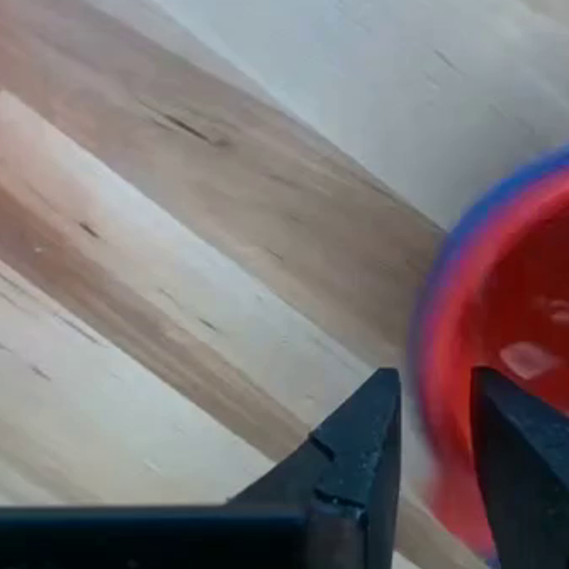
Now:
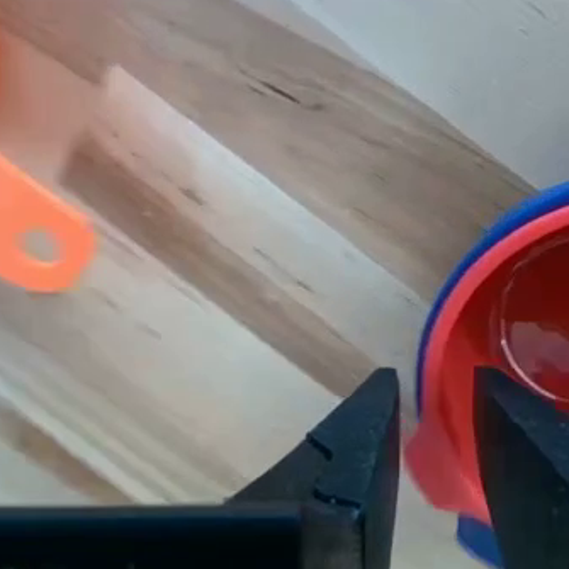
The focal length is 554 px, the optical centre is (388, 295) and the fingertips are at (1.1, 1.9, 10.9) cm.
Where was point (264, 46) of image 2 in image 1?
[166, 79]
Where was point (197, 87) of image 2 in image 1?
[95, 118]
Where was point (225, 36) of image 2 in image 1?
[123, 66]
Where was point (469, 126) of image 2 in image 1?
[379, 169]
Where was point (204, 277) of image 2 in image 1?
[103, 317]
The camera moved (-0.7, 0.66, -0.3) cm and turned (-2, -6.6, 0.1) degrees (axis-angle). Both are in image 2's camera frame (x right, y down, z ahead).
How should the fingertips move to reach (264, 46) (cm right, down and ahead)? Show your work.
Same point in image 1: (166, 79)
Lens distortion: small
With the camera's turn undone = (166, 79) rotated by (2, 6.6, -0.1) degrees = (234, 66)
Parallax in x = 234 − 264 = -30 px
Pixels from centre = 234 − 388 = -154 px
Depth = (focal length × move right − pixels from centre × move ahead) / parallax = (554 × (-0.7) − (-154) × (-0.3)) / (-30) = (-387.8 − 46.2) / (-30) = -434 / (-30) = 14.5 cm
Right of the camera = (x − centre x) × depth / focal length = (264 − 388) × 14.5 / 554 = -3.2 cm
Down from the camera = (y − centre y) × depth / focal length = (46 − 295) × 14.5 / 554 = -6.5 cm
From the fingertips = (right, down, depth) − fingertips = (-3.2, -6.5, 14.5) − (1.1, 1.9, 10.9) = (-4.3, -8.4, 3.6) cm
Is that point where the fingertips would close? no
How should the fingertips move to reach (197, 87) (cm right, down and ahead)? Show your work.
Same point in image 1: (95, 118)
Lens distortion: small
With the camera's turn undone = (95, 118) rotated by (2, 6.6, -0.1) degrees = (169, 107)
Parallax in x = 169 − 197 = -28 px
Pixels from centre = 169 − 388 = -219 px
Depth = (focal length × move right − pixels from centre × move ahead) / parallax = (554 × (-0.7) − (-219) × (-0.3)) / (-28) = (-387.8 − 65.7) / (-28) = -453.5 / (-28) = 16.2 cm
Right of the camera = (x − centre x) × depth / focal length = (197 − 388) × 16.2 / 554 = -5.6 cm
Down from the camera = (y − centre y) × depth / focal length = (87 − 295) × 16.2 / 554 = -6.1 cm
From the fingertips = (right, down, depth) − fingertips = (-5.6, -6.1, 16.2) − (1.1, 1.9, 10.9) = (-6.7, -8.0, 5.3) cm
Is that point where the fingertips would close? no
